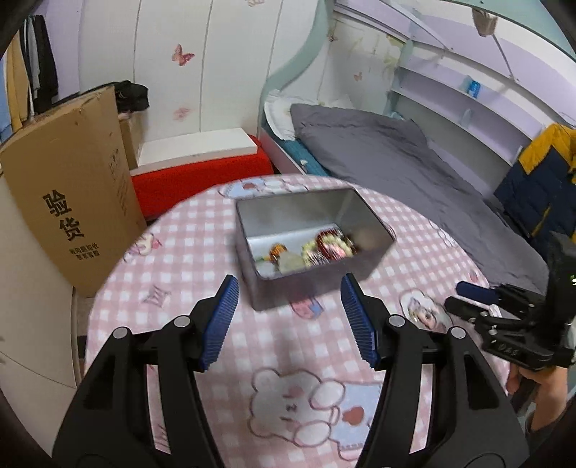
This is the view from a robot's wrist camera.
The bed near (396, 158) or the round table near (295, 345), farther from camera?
the bed
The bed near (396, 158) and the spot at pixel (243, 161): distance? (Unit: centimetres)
approximately 79.3 cm
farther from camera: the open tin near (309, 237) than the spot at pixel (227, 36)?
no
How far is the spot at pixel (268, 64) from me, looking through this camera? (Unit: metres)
approximately 1.085 m
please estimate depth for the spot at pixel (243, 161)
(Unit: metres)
approximately 1.097 m
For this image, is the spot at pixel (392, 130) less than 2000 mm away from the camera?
yes
